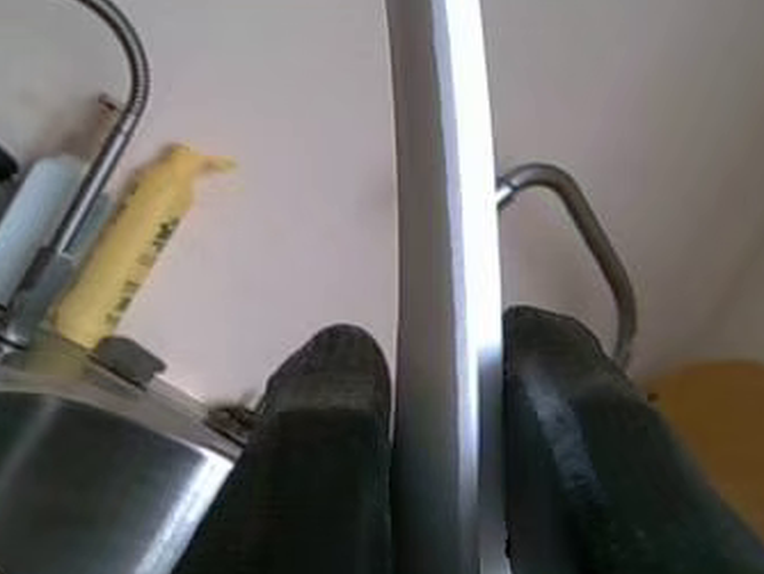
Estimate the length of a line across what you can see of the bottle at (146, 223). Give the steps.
Actual span ≈ 18.5 cm
Endpoints: (64, 338), (198, 152)
Span in the image = sqrt((198 - 64)^2 + (338 - 152)^2) = 229 px
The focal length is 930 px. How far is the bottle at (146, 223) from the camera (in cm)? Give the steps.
Depth = focal length * actual span / span in the image = 930 * 18.5 / 229 = 75.1 cm
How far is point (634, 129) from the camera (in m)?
0.838
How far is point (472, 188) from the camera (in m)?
0.085
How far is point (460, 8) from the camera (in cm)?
9.2
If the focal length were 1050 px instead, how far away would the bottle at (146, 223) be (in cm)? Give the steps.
Depth = focal length * actual span / span in the image = 1050 * 18.5 / 229 = 84.8 cm
